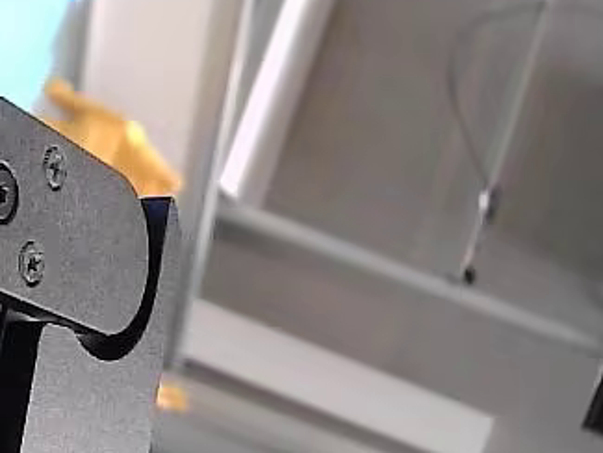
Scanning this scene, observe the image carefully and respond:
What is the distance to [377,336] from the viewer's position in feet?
6.04

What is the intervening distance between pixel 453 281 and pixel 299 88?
354mm

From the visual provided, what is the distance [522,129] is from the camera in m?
1.86

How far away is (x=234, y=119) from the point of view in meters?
1.74

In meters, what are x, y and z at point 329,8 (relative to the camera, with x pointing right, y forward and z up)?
(0.043, 1.926, 0.309)

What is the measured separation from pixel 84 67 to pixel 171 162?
0.17 meters

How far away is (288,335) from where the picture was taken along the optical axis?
1.86 meters

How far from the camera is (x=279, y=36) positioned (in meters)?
1.72

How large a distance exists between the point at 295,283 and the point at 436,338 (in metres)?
0.21

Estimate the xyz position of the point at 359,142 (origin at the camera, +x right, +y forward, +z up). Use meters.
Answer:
(0.080, 1.889, 0.116)

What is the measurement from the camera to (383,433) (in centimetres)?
181.5

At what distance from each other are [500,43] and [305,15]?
0.28 meters

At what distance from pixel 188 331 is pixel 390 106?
0.41m

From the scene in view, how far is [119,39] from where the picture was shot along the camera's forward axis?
159.5cm

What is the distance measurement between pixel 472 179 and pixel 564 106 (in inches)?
6.64

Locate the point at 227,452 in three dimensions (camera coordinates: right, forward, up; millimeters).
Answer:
(-79, 1507, -251)

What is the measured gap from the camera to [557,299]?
1827 mm

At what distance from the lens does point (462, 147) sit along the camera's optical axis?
1.87 meters
